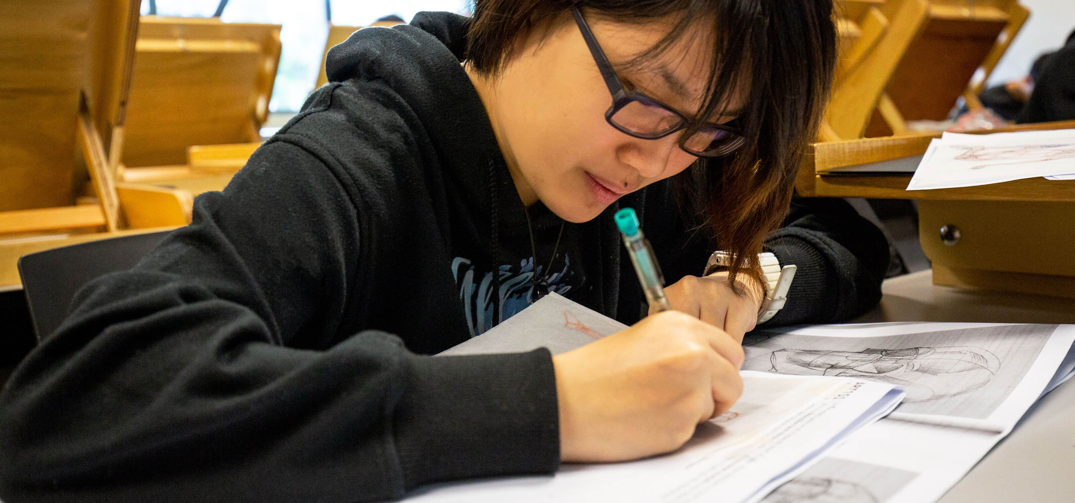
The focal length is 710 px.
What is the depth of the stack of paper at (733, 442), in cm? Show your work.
Endpoints: (409, 499), (903, 394)
True size: about 32.7 cm
Size in the image = sqrt((903 - 409)^2 + (499 - 394)^2) = 505 px
Distance from the camera = focal length * true size / size in the image = 710 * 32.7 / 505 = 46.0 cm
